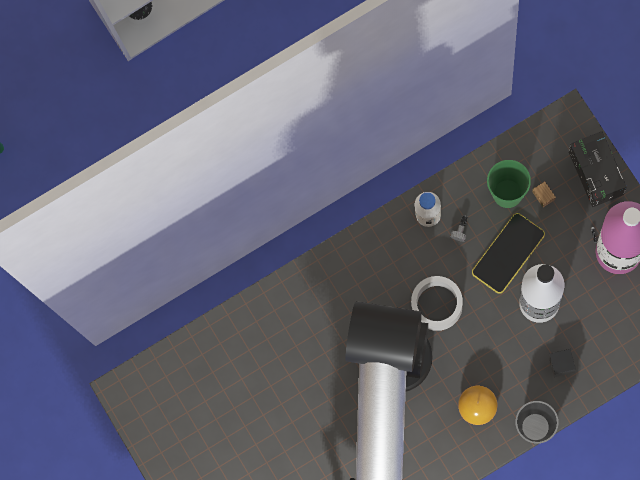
1. What's the distance to the block at [543, 194] from the camera position?
1. 266 cm 2. 540 cm 3. 770 cm 4. 379 cm
4
2. Estimate the real-world distance between the bottle at [620, 239] and the block at [543, 194].
1. 45 cm 2. 29 cm
2
3. Give me the difference in range between pixel [134, 294] and pixel [556, 273], the first being farther.
1. 52 cm 2. 75 cm
2
4. What depth would a depth sensor at the camera report for the bottle at [620, 239]?
1. 353 cm 2. 192 cm
1
5. I need the actual distance from pixel [497, 404] to pixel [106, 294], not the on-screen one.
1. 53 cm 2. 30 cm 3. 93 cm
3
6. Distance of pixel [106, 294] from the lens?
1. 248 cm 2. 419 cm
2
7. What's the depth of pixel [23, 274] in this frame?
1. 784 cm 2. 1645 cm 3. 3450 cm 4. 374 cm
4
8. depth from camera for pixel [614, 194]
1. 376 cm 2. 598 cm
1
